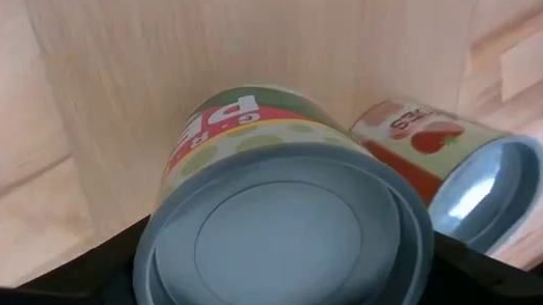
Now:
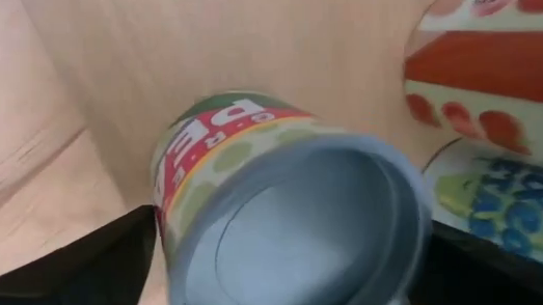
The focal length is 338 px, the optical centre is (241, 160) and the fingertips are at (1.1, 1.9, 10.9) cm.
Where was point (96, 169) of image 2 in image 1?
[75, 186]
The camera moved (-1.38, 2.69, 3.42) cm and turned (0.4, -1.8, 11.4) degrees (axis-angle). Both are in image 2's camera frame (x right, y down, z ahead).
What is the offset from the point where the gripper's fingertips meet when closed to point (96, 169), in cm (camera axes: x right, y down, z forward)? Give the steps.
Same point in image 1: (75, 186)
Lens distortion: small
Corrected for the turn = (75, 186) rotated by (-0.4, 1.8, -11.4) degrees = (96, 219)
Disparity in y = 219 - 169 = 50 px
Pixels from centre = 219 - 160 = 59 px
Depth = (focal length * move down - pixels from centre * move ahead) / disparity = (338 * 2.69 - 59 * 3.42) / 50 = (909.22 - 201.78) / 50 = 707.44 / 50 = 14.1 cm
Right of the camera = (x - centre x) * depth / focal length = (96 - 241) * 14.1 / 338 = -6.0 cm
Down from the camera = (y - centre y) * depth / focal length = (169 - 160) * 14.1 / 338 = 0.4 cm
From the fingertips = (right, down, depth) - fingertips = (-6.0, 0.4, 14.1) - (1.1, 1.9, 10.9) = (-7.1, -1.5, 3.2) cm
Between the fingers? no
